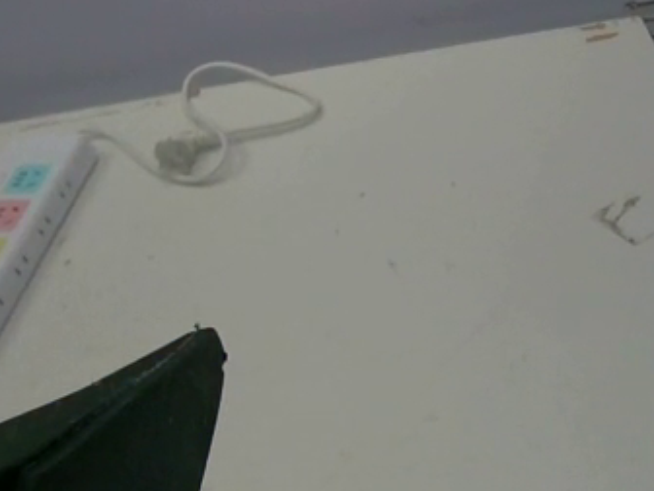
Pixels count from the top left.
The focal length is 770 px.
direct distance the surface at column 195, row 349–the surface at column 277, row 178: 537 millimeters
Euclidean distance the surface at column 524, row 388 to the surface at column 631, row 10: 450 millimeters
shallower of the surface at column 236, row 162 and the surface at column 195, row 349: The surface at column 195, row 349
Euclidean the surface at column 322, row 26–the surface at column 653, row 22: 327 millimeters
